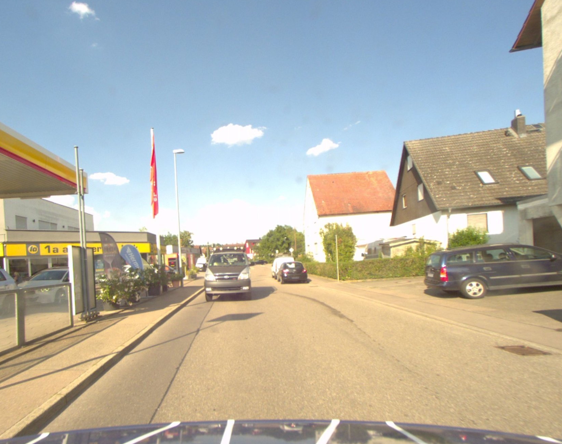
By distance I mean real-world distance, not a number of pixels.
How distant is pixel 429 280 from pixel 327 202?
3089cm

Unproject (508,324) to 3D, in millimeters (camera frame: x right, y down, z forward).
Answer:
(4714, 2237, 7206)

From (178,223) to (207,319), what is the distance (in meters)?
10.8

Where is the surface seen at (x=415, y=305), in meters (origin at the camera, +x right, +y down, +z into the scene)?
(3.93, 2.60, 9.85)

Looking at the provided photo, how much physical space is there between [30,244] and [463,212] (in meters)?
27.5

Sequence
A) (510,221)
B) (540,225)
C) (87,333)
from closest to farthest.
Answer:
(87,333) < (540,225) < (510,221)

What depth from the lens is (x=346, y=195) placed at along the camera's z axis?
42355 millimetres

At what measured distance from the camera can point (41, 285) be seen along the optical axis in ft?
35.1

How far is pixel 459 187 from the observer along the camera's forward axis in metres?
22.8

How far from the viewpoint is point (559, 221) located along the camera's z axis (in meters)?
11.5

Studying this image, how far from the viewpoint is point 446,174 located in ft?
78.0

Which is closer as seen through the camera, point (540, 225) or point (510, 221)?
point (540, 225)

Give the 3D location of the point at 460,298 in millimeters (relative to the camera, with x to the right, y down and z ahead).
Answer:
(5617, 2539, 10789)

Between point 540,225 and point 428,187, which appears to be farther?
point 428,187

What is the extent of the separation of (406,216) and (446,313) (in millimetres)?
21190

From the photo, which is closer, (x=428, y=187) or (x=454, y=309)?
(x=454, y=309)

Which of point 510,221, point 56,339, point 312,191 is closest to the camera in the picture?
point 56,339

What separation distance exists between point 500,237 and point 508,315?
15.4 metres

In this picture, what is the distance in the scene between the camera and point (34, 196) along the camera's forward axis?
38.5 ft

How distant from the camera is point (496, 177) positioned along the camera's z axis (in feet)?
75.6

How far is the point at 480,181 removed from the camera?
22960mm

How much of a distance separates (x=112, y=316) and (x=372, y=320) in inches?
285

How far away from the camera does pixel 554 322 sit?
723 centimetres
